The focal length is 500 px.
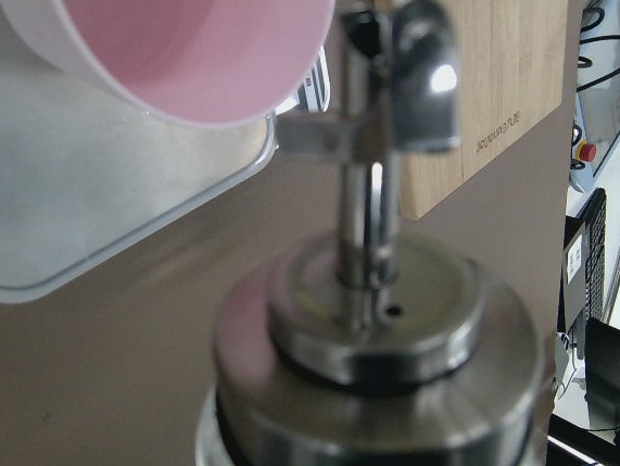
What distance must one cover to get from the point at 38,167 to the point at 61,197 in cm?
1.4

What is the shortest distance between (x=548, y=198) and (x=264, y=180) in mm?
437

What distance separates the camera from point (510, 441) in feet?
0.534

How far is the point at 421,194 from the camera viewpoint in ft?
1.283

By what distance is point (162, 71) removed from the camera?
0.550 feet

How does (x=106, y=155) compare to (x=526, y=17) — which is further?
(x=526, y=17)

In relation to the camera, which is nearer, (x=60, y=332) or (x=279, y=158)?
(x=60, y=332)

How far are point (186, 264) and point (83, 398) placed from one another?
0.087m

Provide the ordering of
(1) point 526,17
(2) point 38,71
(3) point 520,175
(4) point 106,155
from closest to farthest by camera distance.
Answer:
(2) point 38,71
(4) point 106,155
(1) point 526,17
(3) point 520,175

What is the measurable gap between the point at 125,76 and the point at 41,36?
41 mm

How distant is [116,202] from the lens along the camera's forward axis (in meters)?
0.203

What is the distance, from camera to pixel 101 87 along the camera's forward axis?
11.5 centimetres

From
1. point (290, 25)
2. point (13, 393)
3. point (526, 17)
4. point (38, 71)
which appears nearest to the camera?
point (290, 25)

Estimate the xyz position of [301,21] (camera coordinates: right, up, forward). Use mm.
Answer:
(-2, 60, 141)

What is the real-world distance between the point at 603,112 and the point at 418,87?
0.875 metres

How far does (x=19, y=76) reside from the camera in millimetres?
164

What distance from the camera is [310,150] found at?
13.8cm

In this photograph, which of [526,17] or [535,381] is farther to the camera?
[526,17]

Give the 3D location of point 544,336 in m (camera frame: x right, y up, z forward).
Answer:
(0.348, -0.153, 0.754)

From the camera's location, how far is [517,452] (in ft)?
0.587

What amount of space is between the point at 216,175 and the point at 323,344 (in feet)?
0.389

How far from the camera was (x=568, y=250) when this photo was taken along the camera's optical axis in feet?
2.702

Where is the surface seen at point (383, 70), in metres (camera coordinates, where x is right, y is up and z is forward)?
(0.018, 0.039, 0.121)
